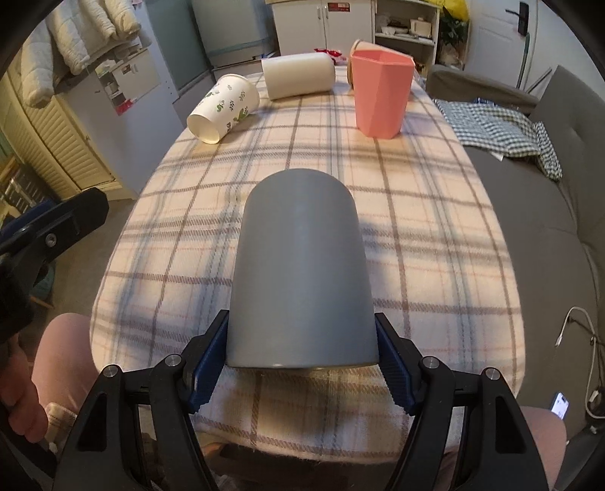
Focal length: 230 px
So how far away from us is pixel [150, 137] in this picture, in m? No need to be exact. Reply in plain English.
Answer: Pixel [150, 137] sits 1.01 metres from the camera.
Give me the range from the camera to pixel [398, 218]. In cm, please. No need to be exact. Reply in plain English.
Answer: Pixel [398, 218] lies at roughly 18 centimetres from the camera.
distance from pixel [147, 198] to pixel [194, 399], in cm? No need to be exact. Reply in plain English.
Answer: The actual distance between pixel [147, 198] and pixel [194, 399] is close to 25 centimetres.
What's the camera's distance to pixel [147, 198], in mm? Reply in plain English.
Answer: Pixel [147, 198] is at a depth of 226 millimetres.
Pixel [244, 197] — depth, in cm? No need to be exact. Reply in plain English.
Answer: The camera sees pixel [244, 197] at a depth of 20 centimetres.
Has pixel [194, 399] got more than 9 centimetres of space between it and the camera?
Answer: no
